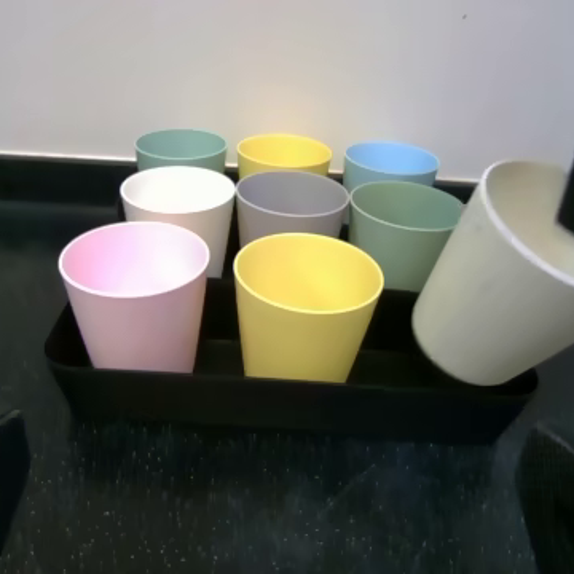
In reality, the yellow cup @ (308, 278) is 67 mm wide.
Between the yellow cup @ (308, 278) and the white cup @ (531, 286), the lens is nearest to the white cup.
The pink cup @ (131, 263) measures 66 mm across.
